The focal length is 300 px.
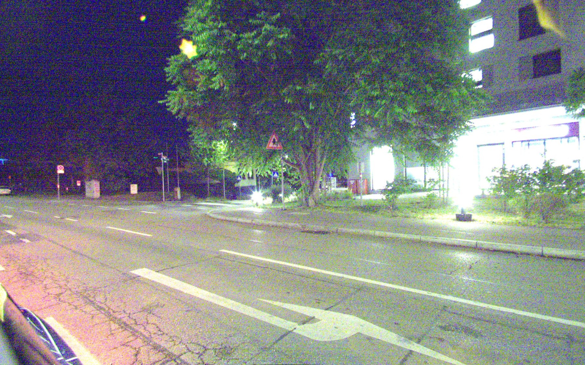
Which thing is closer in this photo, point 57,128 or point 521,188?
point 521,188

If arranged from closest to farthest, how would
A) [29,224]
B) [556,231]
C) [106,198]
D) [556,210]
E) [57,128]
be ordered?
[556,231] < [556,210] < [29,224] < [106,198] < [57,128]

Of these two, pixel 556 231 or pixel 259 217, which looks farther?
pixel 259 217

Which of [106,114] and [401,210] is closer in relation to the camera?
[401,210]

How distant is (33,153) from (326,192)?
4634cm

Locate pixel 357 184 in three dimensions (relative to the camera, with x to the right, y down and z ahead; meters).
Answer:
(5.64, 0.22, 24.74)

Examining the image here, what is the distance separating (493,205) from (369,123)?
5.65 m

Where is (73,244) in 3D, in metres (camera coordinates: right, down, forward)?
(-5.25, 1.49, 7.43)

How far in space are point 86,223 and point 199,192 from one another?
26.9m

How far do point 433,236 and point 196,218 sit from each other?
29.6 ft

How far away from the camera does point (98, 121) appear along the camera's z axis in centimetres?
3166

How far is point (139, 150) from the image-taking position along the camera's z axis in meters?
30.6

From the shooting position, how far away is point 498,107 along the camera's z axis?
15.4 metres

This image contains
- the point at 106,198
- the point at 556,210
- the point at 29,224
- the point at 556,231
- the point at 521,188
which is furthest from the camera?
the point at 106,198

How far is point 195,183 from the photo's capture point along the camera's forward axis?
3843 cm

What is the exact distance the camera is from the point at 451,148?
402 inches

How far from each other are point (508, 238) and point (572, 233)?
1.53 m

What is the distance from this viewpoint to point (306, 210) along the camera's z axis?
484 inches

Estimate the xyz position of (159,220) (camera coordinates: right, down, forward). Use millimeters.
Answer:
(-5072, 1511, 12001)

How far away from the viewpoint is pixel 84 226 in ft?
34.6

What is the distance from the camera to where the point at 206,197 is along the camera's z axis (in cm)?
3173

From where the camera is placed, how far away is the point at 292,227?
9.32 metres

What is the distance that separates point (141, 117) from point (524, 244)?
32957 mm
